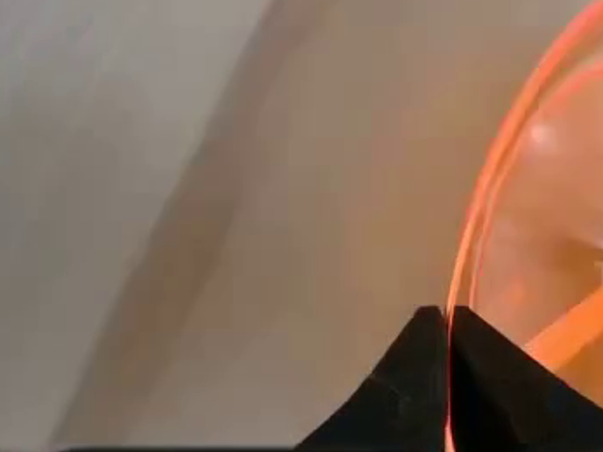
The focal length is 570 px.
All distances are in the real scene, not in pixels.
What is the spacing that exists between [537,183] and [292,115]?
0.232ft

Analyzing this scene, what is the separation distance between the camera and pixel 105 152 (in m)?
0.111

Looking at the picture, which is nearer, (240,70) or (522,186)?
(240,70)

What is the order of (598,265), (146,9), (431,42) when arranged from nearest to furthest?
(146,9) → (431,42) → (598,265)

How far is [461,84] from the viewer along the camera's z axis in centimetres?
13.5

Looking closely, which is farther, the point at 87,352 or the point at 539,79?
the point at 539,79

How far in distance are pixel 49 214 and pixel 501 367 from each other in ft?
0.272

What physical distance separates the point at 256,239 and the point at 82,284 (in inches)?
1.32

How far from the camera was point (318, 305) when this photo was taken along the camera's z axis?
0.128m

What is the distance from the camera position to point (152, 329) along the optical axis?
0.384 feet

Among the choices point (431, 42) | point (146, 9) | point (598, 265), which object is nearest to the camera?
point (146, 9)

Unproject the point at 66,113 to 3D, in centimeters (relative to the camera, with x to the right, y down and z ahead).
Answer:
(-4.1, -2.0, 10.9)

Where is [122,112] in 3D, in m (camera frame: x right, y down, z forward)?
(-0.033, -0.021, 0.111)

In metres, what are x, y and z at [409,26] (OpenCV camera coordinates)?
(0.025, -0.046, 0.129)

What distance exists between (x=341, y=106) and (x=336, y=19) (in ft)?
0.061

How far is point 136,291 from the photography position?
115 mm

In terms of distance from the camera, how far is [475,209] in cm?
13.9

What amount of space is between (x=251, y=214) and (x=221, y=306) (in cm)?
2.0

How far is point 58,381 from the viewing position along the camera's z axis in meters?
0.112

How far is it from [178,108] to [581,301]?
122 millimetres

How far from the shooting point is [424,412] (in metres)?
0.063

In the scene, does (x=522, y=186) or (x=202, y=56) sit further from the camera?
(x=522, y=186)

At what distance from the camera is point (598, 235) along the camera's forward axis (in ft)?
0.507
